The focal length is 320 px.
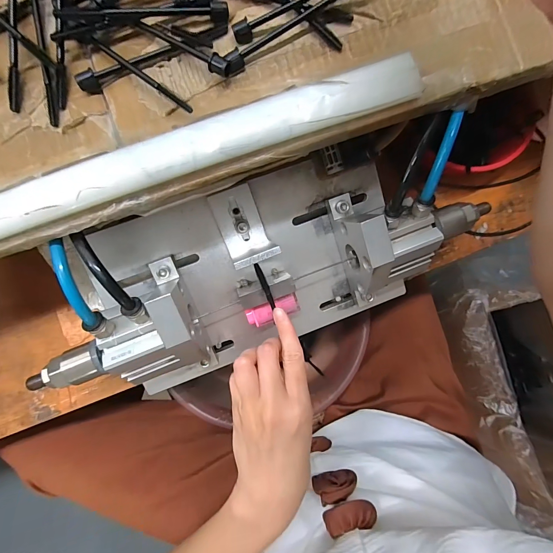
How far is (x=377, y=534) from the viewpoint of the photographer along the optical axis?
25.8 cm

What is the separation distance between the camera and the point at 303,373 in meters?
0.251

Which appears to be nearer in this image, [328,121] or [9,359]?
[328,121]

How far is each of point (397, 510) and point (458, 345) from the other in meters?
0.441

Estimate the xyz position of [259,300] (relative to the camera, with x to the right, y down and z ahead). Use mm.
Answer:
(-14, 21, 274)

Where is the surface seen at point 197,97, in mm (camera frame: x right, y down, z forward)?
(-51, -115, 205)

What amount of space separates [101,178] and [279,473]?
23.0 centimetres

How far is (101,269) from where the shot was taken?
0.209 m

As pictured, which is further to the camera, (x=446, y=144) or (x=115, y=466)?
(x=115, y=466)

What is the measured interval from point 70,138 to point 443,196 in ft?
1.171

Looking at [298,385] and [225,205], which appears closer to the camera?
[298,385]

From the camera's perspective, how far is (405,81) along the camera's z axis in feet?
0.654

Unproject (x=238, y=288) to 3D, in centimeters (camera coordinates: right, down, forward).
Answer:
(-3.5, 1.1, 29.6)

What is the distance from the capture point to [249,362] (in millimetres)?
246

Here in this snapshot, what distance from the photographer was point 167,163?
188mm

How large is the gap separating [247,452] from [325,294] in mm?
155

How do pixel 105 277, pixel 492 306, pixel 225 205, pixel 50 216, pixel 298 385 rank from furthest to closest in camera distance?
pixel 492 306
pixel 225 205
pixel 298 385
pixel 105 277
pixel 50 216

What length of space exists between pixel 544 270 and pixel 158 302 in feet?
0.933

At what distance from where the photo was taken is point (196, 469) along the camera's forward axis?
1.334 ft

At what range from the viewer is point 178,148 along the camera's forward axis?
18.8 centimetres

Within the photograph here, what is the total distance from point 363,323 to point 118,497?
411 mm

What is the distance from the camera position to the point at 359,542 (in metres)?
0.258

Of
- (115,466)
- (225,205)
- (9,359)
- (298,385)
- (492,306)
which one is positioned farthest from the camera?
(492,306)
